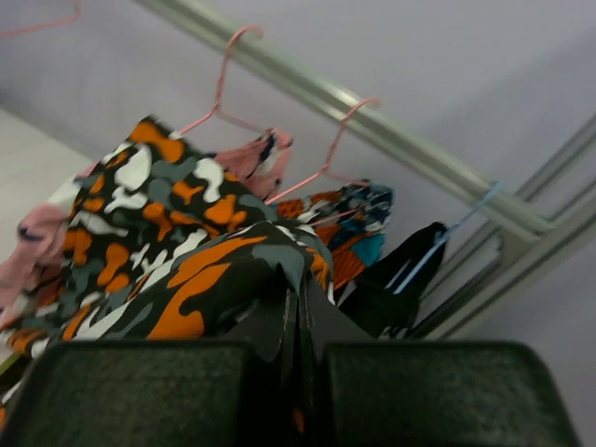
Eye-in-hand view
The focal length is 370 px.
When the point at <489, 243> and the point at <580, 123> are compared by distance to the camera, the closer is the point at <580, 123>.
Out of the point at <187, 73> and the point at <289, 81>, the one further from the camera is the point at <187, 73>.
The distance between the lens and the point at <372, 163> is 74.4 centimetres.
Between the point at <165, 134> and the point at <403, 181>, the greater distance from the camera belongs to the point at <403, 181>.
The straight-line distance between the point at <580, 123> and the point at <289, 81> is 52.1 centimetres.
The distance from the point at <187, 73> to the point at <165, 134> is 41.8 centimetres.
